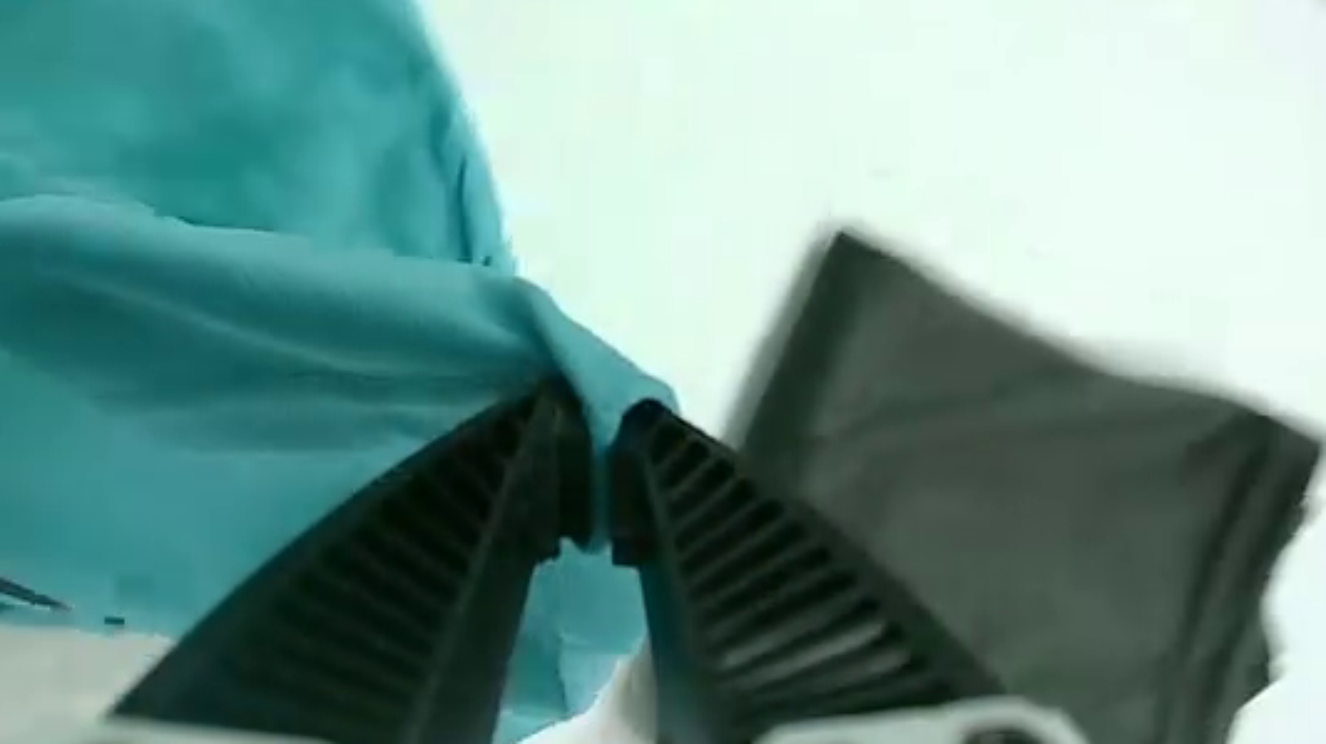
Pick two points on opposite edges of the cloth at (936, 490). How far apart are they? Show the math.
Physical size ~ 17.1 cm
Opposite edges: (756, 409), (1267, 638)
Size in pixels = sqrt((1267 - 756)**2 + (638 - 409)**2) = 560 px
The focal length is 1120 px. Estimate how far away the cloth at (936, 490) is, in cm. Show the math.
Distance from the camera = focal length * physical size / size in pixels = 1120 * 17.1 / 560 = 34.2 cm
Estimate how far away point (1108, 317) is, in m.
0.366
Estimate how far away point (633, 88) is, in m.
0.338
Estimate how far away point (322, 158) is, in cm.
30.5
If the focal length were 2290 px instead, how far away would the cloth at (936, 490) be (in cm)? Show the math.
Distance from the camera = focal length * physical size / size in pixels = 2290 * 17.1 / 560 = 69.9 cm
